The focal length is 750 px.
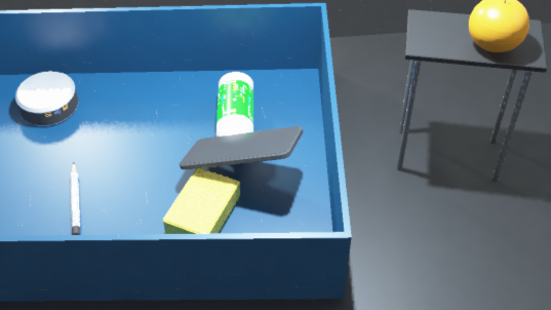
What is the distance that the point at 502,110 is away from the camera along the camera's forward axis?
99.3 centimetres

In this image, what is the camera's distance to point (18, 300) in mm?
874

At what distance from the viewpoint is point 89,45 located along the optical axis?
43.12 inches

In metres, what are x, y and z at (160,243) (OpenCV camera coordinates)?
(-0.121, 0.093, 0.794)

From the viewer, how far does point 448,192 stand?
984 mm

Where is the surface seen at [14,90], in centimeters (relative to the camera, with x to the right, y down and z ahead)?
(-39.1, -9.6, 111.0)

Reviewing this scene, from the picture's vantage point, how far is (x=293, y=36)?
1092 mm

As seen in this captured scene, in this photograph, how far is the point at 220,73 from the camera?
1.13 meters

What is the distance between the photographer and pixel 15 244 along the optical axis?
0.79 m

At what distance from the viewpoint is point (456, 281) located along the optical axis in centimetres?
89.6

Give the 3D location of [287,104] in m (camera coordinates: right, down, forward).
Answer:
(0.018, -0.073, 1.089)

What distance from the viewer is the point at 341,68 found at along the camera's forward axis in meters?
1.14
